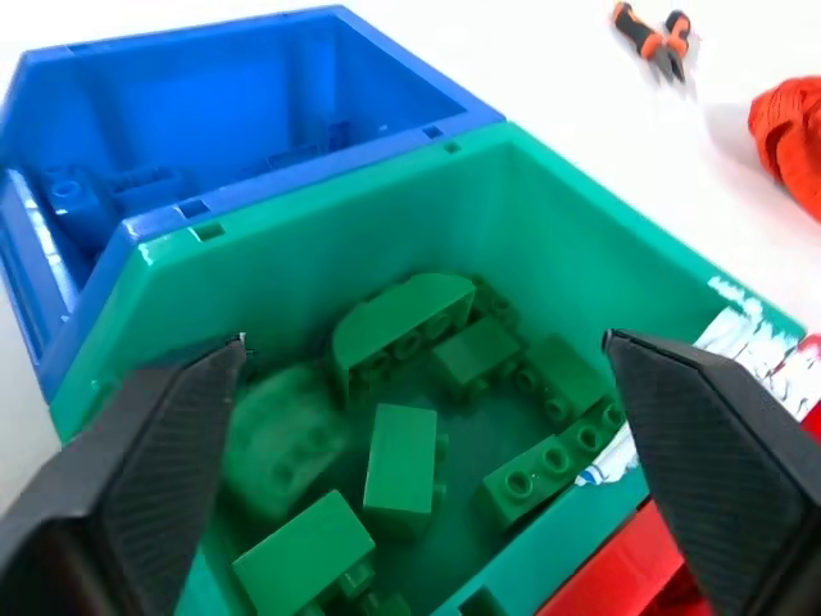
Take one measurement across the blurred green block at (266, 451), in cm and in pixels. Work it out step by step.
True size ≈ 4.7 cm
Edges: (231, 491), (327, 384)
Size in pixels = √((327 − 231)² + (491 − 384)²) = 144 px
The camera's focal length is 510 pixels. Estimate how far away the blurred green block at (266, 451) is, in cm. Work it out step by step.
Depth = focal length × true size ÷ size in pixels = 510 × 4.7 ÷ 144 = 16.6 cm
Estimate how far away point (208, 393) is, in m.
0.08
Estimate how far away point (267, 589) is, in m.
0.13
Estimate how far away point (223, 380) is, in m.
0.09
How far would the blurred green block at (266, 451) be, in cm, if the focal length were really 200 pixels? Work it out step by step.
Depth = focal length × true size ÷ size in pixels = 200 × 4.7 ÷ 144 = 6.5 cm
